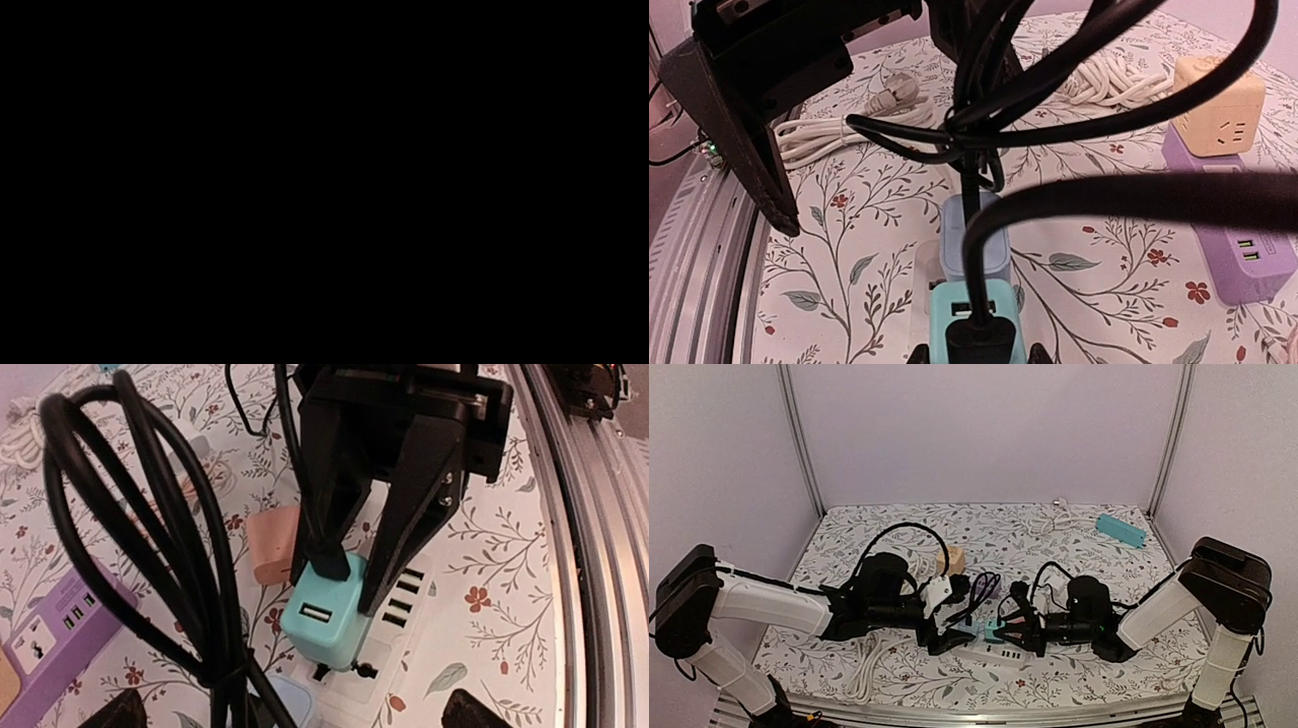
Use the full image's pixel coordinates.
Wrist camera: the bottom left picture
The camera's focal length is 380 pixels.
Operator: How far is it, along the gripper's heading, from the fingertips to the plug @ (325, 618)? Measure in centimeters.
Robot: Approx. 4.6 centimeters.
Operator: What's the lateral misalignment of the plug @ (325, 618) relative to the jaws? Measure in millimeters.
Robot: Should be 11 millimeters to the right.
